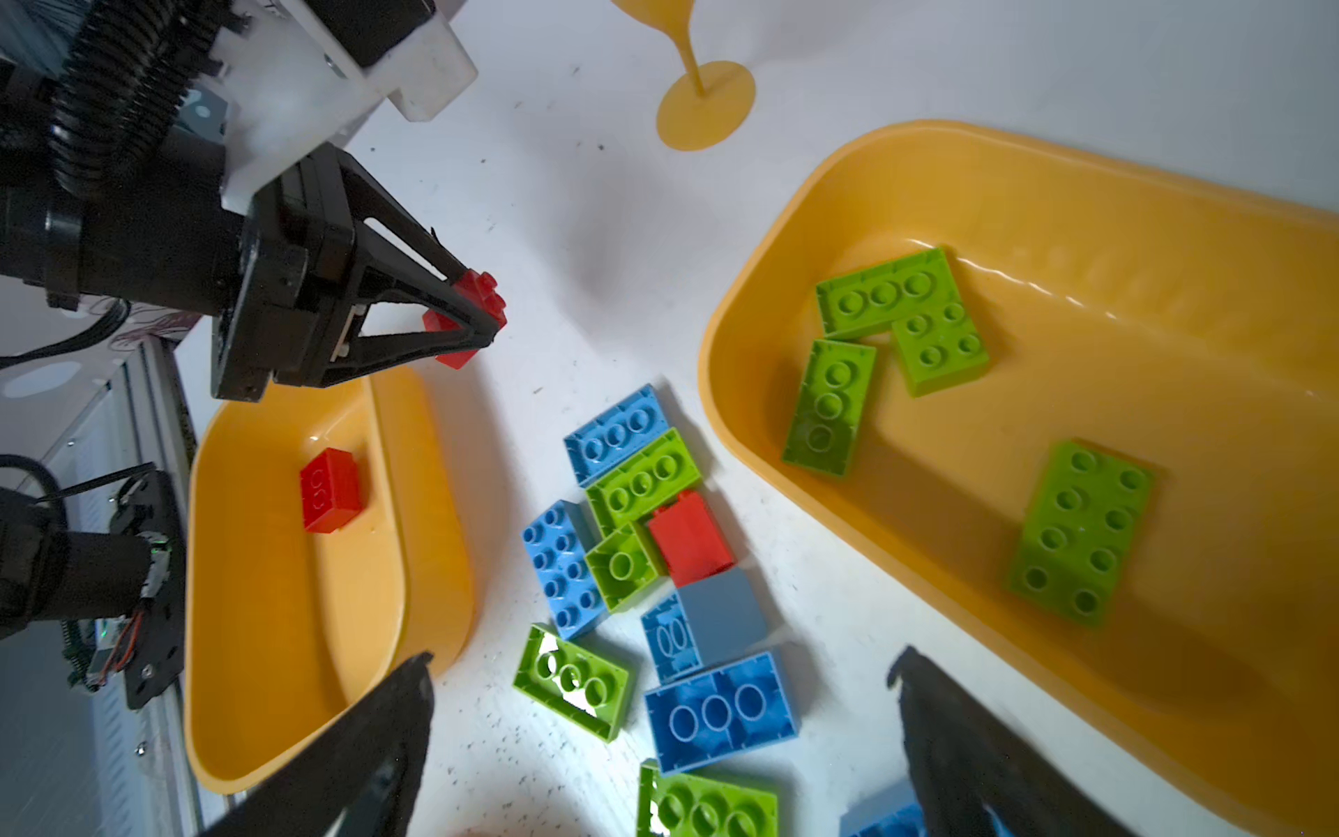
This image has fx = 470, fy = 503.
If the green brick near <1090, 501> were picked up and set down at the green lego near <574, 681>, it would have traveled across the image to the left.
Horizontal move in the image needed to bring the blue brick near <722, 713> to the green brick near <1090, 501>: right.
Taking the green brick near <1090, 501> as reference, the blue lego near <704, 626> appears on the left side in the photo.
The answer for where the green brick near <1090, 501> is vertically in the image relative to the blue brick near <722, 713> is up.
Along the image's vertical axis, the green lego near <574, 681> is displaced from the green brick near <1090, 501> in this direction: down.
